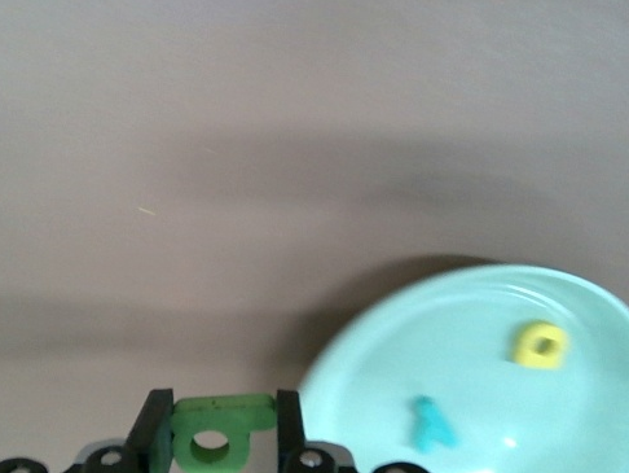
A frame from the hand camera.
<question>How long would a straight line from the yellow letter at 541,345 to the green plate at 489,392 be? Roughly is fine.</question>
<answer>Around 4 centimeters.</answer>
